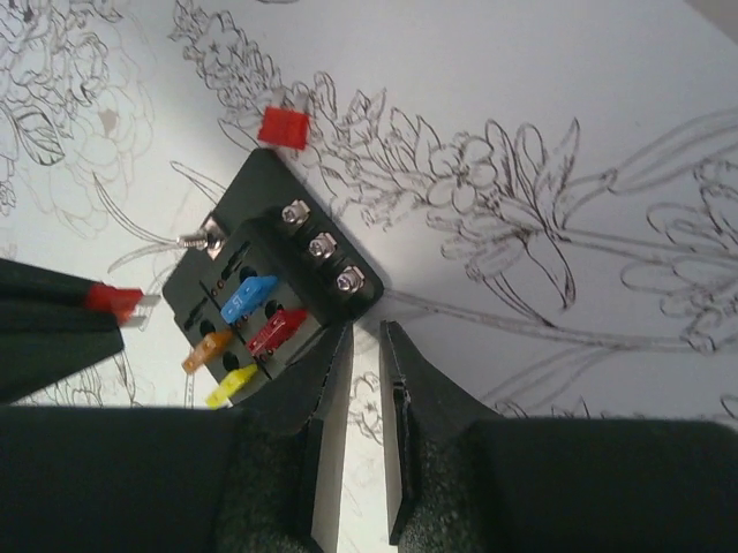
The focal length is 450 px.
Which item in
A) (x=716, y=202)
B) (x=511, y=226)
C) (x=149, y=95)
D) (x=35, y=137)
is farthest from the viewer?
(x=35, y=137)

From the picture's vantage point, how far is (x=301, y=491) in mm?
57

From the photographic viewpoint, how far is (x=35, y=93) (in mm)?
229

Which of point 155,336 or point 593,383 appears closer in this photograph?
point 593,383

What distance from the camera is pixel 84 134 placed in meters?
0.215

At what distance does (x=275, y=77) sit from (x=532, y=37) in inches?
3.44

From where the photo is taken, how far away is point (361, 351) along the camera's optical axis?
161 millimetres

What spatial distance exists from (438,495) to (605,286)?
9.2cm

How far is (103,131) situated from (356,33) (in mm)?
138

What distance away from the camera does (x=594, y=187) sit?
0.119m

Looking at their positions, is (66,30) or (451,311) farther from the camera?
(66,30)

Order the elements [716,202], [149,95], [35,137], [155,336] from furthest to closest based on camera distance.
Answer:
[35,137] → [155,336] → [149,95] → [716,202]

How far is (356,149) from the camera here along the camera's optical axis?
149 mm

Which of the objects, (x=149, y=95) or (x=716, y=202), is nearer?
(x=716, y=202)

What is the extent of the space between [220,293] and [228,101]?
7.3 centimetres

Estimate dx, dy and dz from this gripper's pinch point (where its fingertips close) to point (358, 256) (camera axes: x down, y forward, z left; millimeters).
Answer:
(-26, 4, -1)

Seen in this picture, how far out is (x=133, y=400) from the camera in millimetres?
230

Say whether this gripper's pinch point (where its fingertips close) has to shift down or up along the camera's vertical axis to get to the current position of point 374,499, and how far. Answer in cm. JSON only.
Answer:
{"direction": "down", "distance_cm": 6.5}

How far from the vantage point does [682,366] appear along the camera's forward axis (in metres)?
0.116

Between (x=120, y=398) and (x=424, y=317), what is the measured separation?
180 mm

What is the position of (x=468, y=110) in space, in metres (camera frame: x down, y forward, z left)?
(-0.049, 0.131, -0.028)

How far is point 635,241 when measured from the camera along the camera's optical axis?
11.6 cm

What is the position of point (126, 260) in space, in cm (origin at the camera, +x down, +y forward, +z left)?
(-0.9, 21.5, 11.8)

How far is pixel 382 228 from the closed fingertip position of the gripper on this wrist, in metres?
0.036

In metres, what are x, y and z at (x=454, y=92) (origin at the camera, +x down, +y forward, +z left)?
(-0.055, 0.132, -0.024)

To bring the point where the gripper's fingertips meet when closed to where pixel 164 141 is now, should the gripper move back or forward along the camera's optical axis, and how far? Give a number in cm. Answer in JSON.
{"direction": "forward", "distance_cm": 4.2}
